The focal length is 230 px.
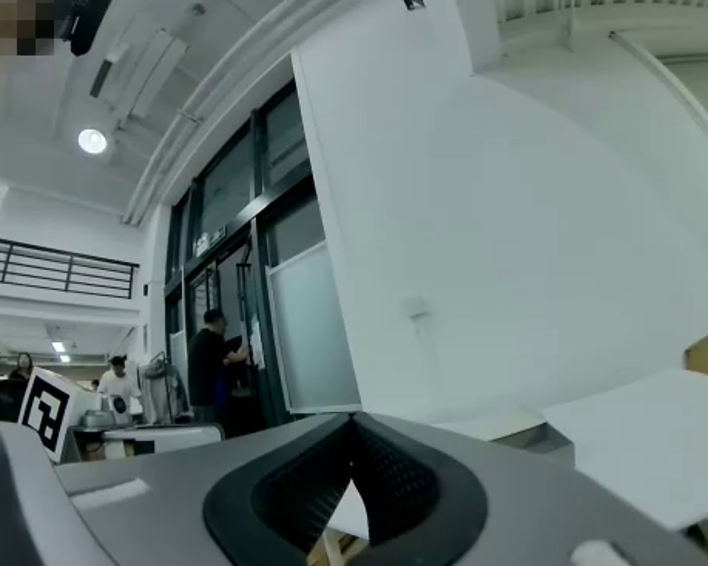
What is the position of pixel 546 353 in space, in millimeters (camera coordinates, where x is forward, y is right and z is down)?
(707, 725, 258)

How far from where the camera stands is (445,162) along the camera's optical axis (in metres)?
1.044

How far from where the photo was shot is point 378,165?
1228 millimetres

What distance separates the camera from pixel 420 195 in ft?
3.546

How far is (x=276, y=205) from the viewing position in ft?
7.101

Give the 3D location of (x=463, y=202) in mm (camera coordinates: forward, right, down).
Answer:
(970, 484, -363)

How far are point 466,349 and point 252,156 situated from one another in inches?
120.01

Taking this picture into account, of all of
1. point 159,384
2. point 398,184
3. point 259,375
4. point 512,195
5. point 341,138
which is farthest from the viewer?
point 159,384

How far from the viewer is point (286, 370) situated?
1.796m

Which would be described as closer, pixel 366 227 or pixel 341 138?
pixel 366 227

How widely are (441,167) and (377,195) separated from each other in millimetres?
353

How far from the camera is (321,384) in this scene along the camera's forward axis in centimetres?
159.8

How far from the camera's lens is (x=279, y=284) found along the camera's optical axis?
1997mm

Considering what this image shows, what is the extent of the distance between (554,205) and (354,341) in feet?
3.553

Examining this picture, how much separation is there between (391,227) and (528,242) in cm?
61.5

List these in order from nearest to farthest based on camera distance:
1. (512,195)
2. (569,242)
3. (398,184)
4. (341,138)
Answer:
(569,242) < (512,195) < (398,184) < (341,138)

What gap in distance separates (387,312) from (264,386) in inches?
54.29

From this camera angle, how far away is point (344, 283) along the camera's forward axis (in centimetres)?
120.2

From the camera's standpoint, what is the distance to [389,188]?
3.838ft

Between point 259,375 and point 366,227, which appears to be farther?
point 259,375

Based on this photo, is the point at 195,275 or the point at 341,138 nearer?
the point at 341,138

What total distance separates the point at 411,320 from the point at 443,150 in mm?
852

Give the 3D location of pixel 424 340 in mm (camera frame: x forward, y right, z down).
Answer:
(959, 303, 242)
